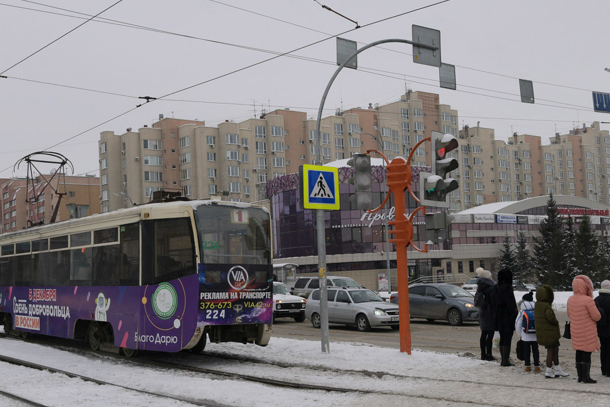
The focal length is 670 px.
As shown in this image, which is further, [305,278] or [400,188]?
[305,278]

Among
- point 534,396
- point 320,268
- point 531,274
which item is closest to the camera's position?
point 534,396

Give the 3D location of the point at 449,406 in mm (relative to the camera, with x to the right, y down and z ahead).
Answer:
(1841, 2589, 8353)

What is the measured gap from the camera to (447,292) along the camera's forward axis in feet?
76.9

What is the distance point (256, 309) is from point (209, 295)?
1.26 metres

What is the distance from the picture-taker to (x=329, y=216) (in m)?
71.5

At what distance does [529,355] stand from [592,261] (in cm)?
5118

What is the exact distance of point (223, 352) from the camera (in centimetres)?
1510

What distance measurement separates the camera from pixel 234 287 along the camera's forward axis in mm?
12522

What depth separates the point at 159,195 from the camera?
1372 cm

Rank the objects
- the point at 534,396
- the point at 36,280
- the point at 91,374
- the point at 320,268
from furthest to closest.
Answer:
the point at 36,280 → the point at 320,268 → the point at 91,374 → the point at 534,396

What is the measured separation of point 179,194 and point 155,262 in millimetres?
2126

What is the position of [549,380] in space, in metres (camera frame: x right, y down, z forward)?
(3.86, 2.80, 10.36)

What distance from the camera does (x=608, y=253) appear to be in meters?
68.5

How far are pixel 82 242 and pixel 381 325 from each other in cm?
1024

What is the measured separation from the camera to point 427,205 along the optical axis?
1350 cm

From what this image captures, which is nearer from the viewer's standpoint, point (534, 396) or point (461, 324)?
point (534, 396)

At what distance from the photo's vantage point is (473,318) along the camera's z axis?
73.4ft

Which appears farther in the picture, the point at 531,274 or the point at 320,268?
the point at 531,274

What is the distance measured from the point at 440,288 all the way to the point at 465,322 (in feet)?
5.14

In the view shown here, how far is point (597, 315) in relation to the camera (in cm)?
979

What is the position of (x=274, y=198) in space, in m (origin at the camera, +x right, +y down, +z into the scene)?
(-3.52, -0.59, 76.98)

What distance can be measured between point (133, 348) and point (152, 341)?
35.9 inches
